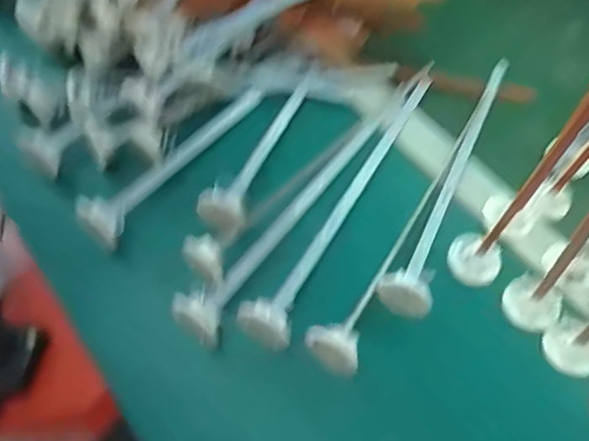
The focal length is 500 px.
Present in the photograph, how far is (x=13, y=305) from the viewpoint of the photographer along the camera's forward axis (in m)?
0.608

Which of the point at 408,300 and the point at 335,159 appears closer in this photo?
the point at 408,300

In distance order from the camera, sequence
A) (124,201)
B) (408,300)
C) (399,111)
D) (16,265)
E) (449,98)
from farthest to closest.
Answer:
(16,265), (449,98), (399,111), (124,201), (408,300)

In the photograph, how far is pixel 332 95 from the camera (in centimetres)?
46.4

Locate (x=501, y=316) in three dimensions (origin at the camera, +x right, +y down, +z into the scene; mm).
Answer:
(152, 71, 370)

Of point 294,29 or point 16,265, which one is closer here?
point 294,29

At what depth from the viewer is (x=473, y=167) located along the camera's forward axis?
43.6cm

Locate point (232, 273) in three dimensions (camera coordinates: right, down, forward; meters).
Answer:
(-0.045, 0.038, 0.364)

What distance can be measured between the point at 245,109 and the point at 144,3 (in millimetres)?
121

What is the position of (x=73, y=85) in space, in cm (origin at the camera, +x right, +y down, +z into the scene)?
(-19.3, -11.8, 43.8)

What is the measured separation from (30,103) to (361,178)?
11.62 inches

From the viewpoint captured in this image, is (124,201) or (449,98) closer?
(124,201)

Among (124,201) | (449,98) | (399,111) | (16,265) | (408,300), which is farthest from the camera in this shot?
(16,265)

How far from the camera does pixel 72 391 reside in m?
0.613

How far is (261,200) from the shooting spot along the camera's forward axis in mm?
393

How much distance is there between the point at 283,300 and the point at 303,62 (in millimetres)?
245

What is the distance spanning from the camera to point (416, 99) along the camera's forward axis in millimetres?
476

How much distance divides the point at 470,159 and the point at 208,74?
0.245 m

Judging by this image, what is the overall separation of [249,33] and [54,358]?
0.450 metres

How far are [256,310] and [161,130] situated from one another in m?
0.179

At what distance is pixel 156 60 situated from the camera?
42.9cm

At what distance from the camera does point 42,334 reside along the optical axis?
618 millimetres

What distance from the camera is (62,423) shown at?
2.018 ft
